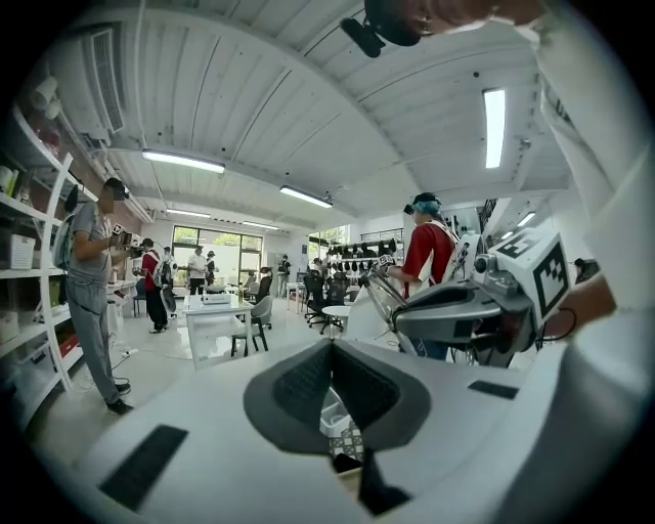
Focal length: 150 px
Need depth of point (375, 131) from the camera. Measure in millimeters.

about 1379 mm

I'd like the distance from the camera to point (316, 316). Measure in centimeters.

about 337.5 cm

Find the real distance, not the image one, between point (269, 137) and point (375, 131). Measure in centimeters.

about 136.3 cm

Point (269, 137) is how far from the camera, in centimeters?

about 167.9 cm

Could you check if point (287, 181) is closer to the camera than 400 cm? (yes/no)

yes

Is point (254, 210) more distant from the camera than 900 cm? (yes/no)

no

